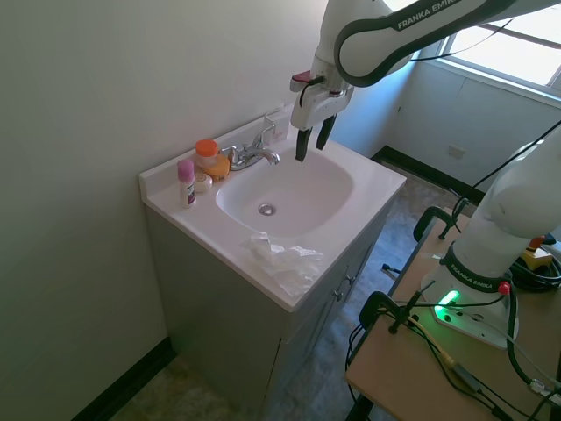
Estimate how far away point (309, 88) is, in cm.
65.8
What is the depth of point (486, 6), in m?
0.451
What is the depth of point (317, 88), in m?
0.680
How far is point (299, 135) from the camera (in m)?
0.750
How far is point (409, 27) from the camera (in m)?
0.494
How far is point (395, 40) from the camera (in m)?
0.509
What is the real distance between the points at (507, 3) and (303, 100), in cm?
33.4
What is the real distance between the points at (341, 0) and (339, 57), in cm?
12.0
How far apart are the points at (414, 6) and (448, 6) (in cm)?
4.5
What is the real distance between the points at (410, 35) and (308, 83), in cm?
20.3
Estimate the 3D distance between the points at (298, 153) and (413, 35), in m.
0.346
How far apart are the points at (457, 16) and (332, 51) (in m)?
0.229
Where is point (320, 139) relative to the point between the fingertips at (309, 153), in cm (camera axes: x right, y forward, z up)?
2.7, 1.2, 3.6
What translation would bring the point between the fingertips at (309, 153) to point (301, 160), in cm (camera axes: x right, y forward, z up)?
-2.1, -3.8, -2.2
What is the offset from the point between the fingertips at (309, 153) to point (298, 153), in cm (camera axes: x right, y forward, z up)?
-3.0, -4.4, -0.7
